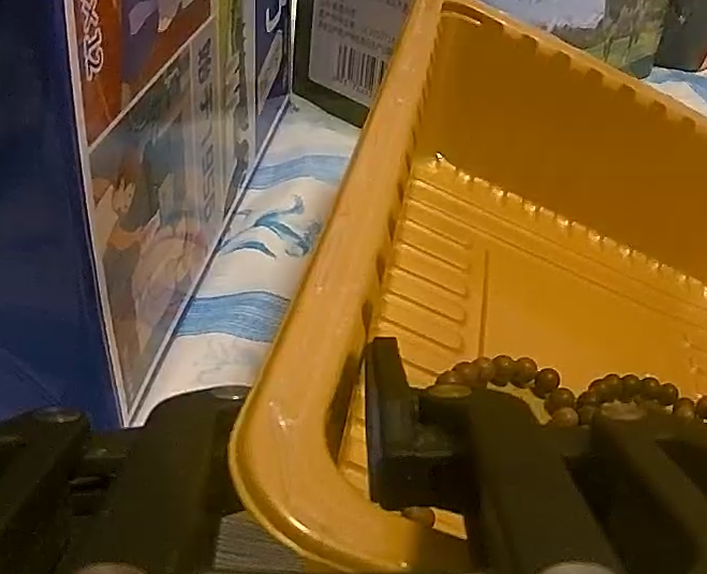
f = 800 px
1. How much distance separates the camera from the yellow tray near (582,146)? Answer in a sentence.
The camera is 0.323 m from the yellow tray near (582,146).
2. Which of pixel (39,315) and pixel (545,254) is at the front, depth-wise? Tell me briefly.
Pixel (39,315).
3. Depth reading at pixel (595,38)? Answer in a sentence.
Pixel (595,38) sits about 0.469 m away.
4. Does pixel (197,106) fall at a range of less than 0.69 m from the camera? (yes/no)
Yes
